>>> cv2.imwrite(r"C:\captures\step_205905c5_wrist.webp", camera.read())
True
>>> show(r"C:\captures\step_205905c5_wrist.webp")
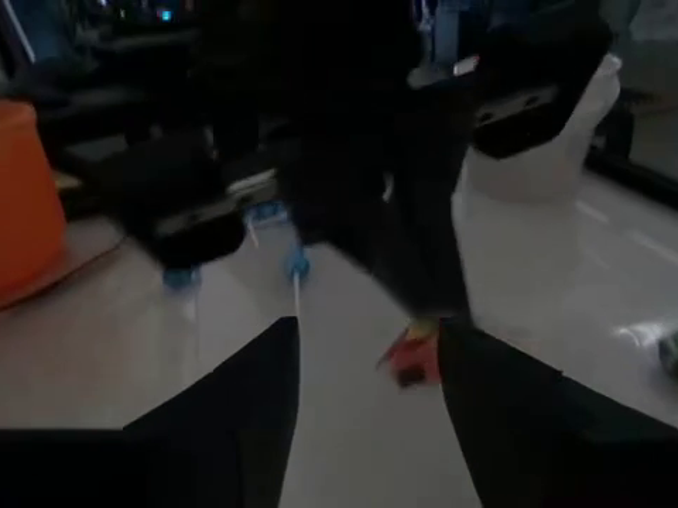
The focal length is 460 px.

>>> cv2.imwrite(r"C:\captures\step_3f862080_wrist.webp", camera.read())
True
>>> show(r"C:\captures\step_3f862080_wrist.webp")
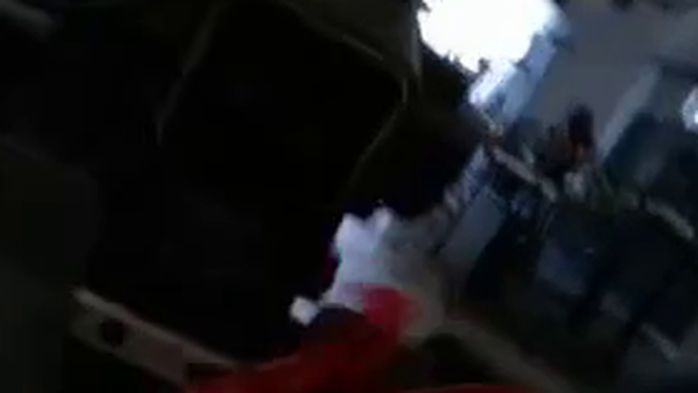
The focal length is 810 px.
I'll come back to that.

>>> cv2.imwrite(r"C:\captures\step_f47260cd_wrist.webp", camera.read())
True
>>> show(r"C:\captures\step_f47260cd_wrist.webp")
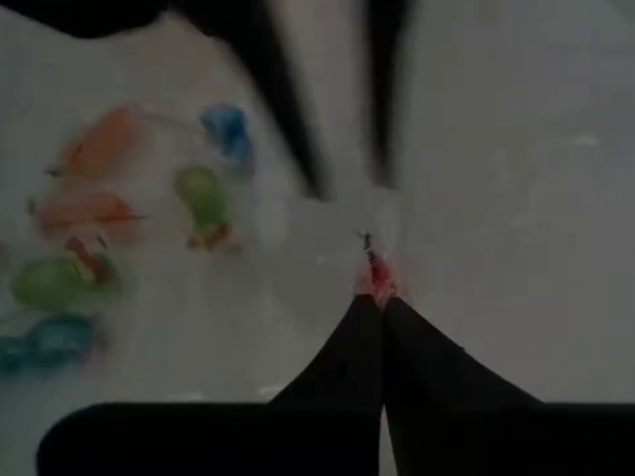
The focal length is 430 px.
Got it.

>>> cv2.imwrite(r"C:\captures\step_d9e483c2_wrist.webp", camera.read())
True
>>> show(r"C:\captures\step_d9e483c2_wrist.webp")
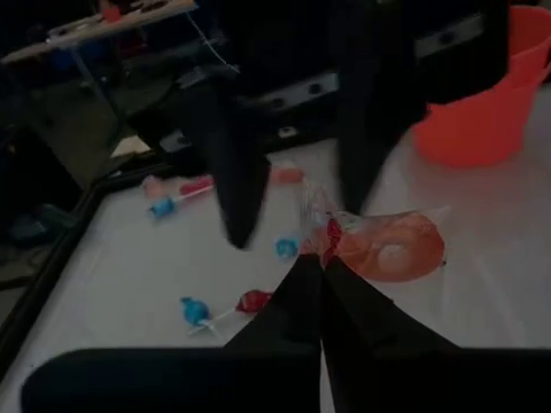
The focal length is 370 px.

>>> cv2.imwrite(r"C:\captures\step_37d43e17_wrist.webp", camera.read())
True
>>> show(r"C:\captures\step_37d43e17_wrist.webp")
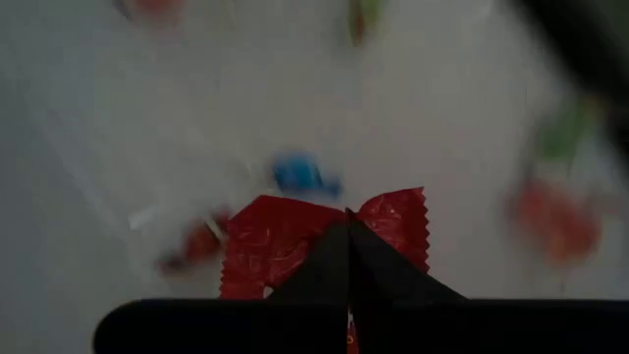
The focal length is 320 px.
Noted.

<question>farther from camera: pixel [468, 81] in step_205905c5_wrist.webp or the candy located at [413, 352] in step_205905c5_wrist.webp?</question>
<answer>The candy located at [413, 352] in step_205905c5_wrist.webp, by depth.</answer>
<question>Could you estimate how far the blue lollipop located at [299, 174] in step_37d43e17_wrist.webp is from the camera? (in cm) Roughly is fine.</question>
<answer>The depth is 17 cm.</answer>
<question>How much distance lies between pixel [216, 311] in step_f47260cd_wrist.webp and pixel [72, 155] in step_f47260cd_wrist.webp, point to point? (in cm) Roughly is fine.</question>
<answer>It comes to 13 cm.</answer>
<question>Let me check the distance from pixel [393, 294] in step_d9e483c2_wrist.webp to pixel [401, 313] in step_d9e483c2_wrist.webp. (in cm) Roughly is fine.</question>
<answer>24 cm</answer>
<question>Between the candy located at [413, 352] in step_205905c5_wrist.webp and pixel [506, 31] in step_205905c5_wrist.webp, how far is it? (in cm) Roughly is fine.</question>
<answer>Estimated: 19 cm.</answer>
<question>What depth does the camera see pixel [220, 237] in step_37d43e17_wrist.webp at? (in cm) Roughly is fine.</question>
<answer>Somewhere near 16 cm.</answer>
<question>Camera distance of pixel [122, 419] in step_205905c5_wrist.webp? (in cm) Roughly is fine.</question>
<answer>It's about 26 cm away.</answer>
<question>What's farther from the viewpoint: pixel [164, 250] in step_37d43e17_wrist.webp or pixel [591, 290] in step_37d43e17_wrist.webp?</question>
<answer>Pixel [591, 290] in step_37d43e17_wrist.webp lies farther out.</answer>
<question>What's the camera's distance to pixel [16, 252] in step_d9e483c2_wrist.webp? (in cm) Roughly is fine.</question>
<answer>The depth is 214 cm.</answer>
